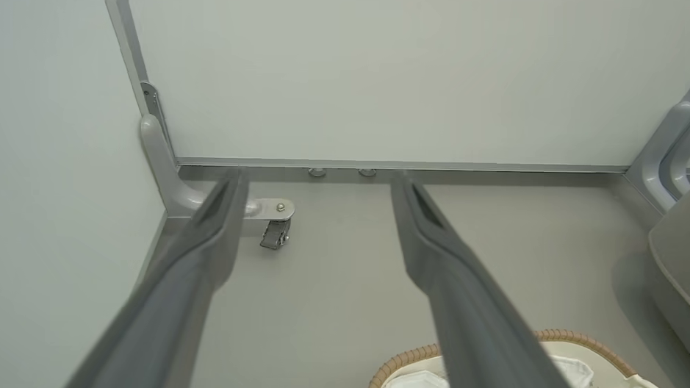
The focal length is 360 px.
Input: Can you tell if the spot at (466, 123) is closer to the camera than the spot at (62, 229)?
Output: no
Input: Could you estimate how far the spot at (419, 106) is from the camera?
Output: 62.8 centimetres
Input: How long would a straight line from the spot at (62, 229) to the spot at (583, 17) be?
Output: 72.9 centimetres
